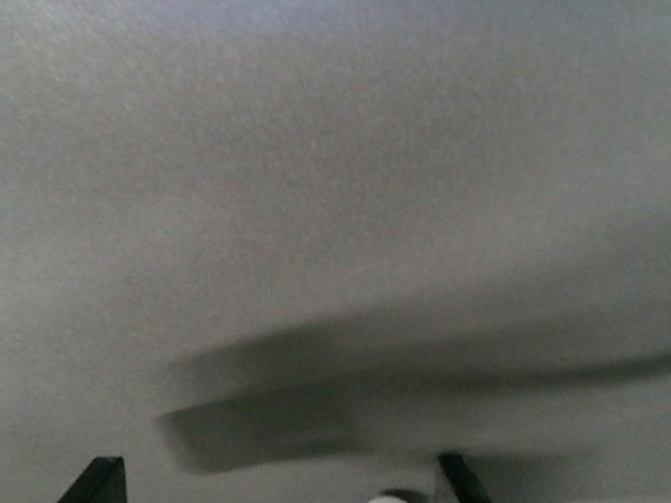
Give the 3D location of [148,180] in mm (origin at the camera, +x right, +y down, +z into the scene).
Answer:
(-34, -13, 110)

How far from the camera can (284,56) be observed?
96 mm

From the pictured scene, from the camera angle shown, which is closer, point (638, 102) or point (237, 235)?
point (638, 102)

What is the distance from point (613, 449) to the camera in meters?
0.124

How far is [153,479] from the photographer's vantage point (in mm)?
150

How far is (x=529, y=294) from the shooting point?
110 mm

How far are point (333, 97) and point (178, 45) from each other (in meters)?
0.026

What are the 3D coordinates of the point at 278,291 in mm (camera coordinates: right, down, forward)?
(-11, 8, 118)

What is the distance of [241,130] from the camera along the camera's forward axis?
103 mm

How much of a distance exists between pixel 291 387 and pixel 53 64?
0.250 feet

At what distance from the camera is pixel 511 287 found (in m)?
0.110

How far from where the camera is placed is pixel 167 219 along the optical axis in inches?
4.47

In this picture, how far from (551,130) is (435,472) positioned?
0.258 feet

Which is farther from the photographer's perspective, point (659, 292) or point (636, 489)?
point (636, 489)

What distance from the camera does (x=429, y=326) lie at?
0.116 metres

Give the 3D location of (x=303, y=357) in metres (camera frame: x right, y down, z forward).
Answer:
(-0.007, 0.022, 0.124)

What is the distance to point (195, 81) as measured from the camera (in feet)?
0.329

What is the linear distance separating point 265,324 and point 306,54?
0.173 ft

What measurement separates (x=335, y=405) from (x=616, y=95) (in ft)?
0.257

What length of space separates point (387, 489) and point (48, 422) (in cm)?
8.3
